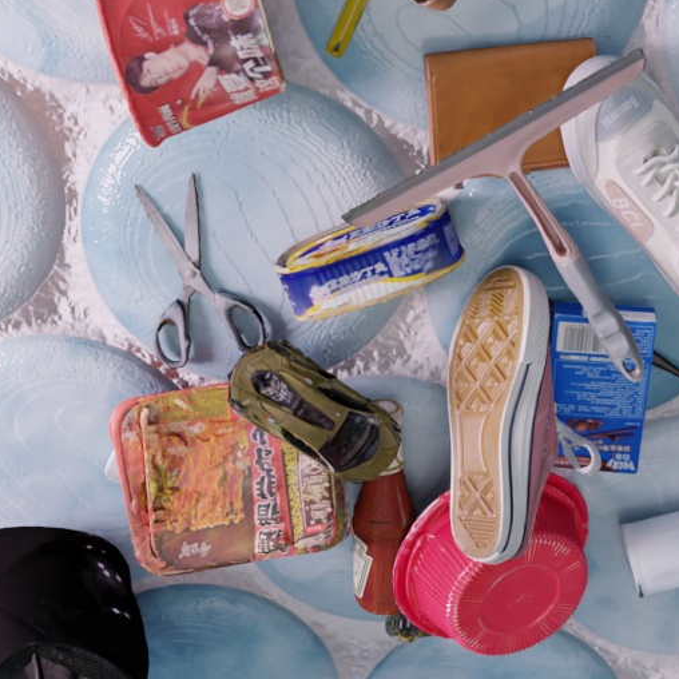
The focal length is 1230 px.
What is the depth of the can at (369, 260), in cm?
97.8
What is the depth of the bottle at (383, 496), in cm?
108.8
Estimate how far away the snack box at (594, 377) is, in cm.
104.7
